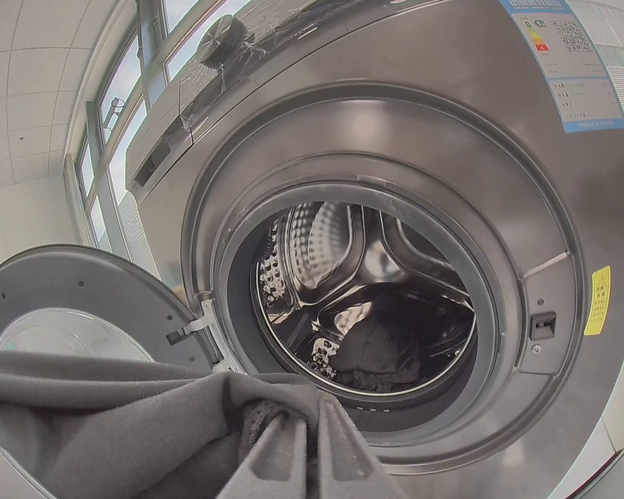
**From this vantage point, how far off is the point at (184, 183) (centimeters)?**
25.1

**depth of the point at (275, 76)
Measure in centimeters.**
16.5

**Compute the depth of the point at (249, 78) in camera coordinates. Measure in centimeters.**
17.4

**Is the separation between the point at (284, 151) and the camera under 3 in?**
No

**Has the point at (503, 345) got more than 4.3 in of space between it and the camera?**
Yes

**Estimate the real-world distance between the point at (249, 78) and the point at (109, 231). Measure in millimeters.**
2624

